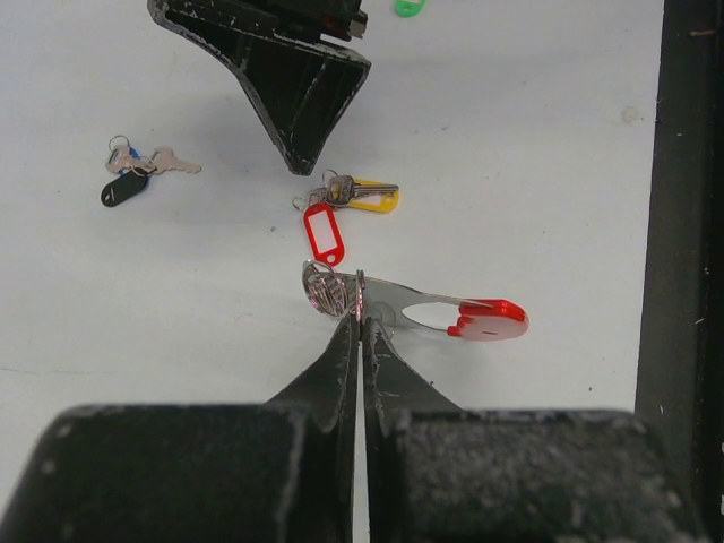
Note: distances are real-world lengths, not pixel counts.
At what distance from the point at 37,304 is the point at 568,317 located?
0.40 meters

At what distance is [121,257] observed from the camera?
1.159 feet

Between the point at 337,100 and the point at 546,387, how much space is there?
201 millimetres

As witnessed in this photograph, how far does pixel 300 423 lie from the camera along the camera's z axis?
38mm

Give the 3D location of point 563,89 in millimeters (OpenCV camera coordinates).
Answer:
(137, -128, 304)

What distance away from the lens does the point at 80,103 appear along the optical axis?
41.5cm

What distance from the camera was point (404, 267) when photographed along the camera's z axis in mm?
295

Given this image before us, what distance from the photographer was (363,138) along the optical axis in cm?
33.0

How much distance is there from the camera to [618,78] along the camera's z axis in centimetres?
29.7

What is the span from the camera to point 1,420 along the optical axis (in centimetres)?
33.7

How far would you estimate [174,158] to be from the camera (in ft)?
1.21

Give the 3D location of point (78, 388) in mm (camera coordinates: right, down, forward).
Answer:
(-216, 86, 329)

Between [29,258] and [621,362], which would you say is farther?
[29,258]

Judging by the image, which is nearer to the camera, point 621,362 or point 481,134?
point 621,362

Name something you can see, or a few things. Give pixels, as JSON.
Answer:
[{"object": "keyring", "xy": [361, 296]}, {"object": "red band", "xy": [489, 320]}]

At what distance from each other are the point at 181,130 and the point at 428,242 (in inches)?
9.35

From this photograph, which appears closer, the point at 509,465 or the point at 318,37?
the point at 509,465

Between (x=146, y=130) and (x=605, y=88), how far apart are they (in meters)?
0.37
